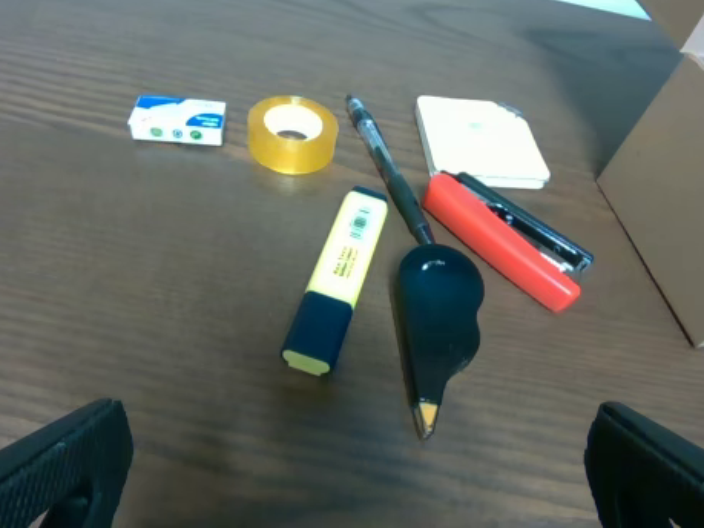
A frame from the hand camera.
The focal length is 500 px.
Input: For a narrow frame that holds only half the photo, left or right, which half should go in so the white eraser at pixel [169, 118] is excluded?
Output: right
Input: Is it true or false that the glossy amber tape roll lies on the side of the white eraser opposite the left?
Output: true
